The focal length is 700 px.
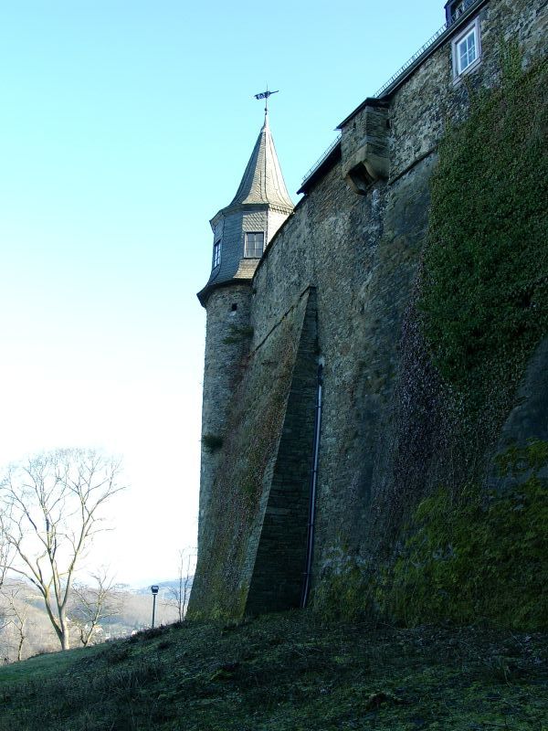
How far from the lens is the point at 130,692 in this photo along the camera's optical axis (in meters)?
8.51

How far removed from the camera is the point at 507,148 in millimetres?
10117

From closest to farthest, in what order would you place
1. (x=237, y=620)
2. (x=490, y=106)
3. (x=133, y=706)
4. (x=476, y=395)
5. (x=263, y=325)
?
(x=133, y=706), (x=476, y=395), (x=490, y=106), (x=237, y=620), (x=263, y=325)

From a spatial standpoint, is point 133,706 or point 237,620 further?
point 237,620

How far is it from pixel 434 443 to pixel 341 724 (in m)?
4.70

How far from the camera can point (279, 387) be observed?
16562 millimetres

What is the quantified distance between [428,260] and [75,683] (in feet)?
28.2

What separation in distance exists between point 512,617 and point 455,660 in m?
1.01

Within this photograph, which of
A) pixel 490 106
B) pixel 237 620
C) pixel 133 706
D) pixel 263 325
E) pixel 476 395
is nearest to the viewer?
pixel 133 706

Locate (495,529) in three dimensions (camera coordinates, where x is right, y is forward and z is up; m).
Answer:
(2.51, 7.93, -1.86)

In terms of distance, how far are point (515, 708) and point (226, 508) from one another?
1364 cm

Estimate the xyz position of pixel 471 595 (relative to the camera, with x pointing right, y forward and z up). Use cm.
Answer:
(222, 787, -258)

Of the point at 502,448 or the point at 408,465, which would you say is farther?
the point at 408,465

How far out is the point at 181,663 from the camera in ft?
33.1

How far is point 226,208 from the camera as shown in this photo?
82.6 ft

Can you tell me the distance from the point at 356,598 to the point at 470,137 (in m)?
7.36

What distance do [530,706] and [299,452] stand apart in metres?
9.60

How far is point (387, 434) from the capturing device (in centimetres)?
1134

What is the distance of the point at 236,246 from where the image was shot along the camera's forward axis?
79.2 feet

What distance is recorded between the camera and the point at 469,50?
39.4 ft

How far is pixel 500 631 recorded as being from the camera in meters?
7.16

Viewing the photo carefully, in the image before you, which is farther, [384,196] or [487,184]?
[384,196]

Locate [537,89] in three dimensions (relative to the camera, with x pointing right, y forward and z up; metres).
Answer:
(3.74, 9.94, 3.92)
